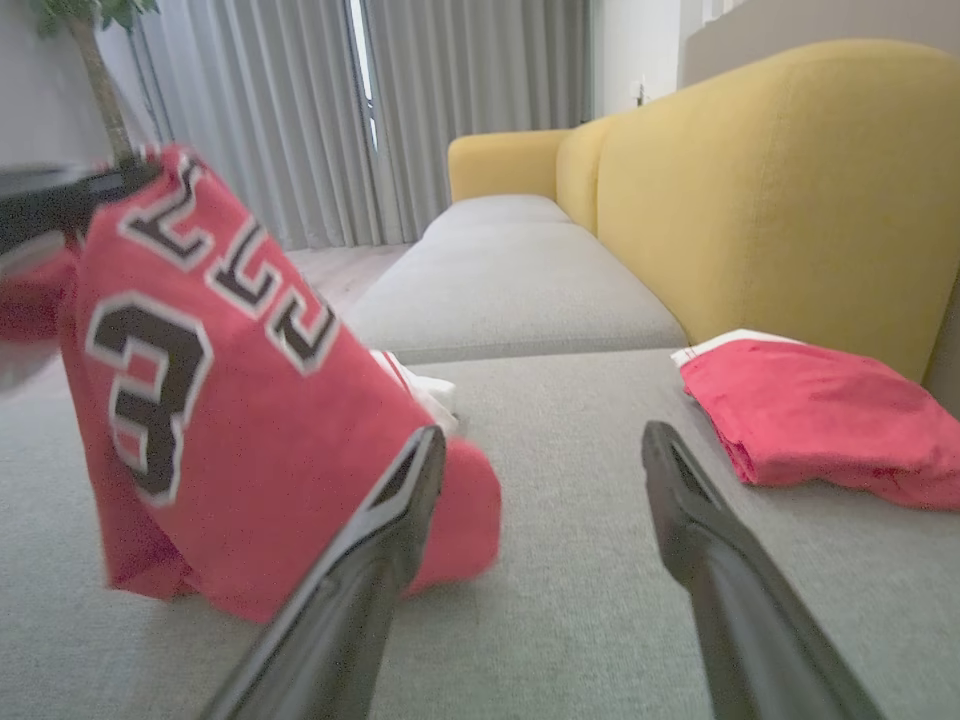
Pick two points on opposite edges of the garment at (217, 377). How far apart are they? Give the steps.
True size ≈ 11.5 cm
Endpoints: (94, 488), (313, 293)
Size in the image = sqrt((313 - 94)^2 + (488 - 293)^2) = 293 px
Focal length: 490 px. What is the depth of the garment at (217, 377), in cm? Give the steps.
Depth = focal length * true size / size in the image = 490 * 11.5 / 293 = 19.2 cm
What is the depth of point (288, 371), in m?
0.18
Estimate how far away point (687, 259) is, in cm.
76.7
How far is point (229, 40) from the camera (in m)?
3.03
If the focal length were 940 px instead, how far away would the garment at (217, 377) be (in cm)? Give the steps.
Depth = focal length * true size / size in the image = 940 * 11.5 / 293 = 36.9 cm
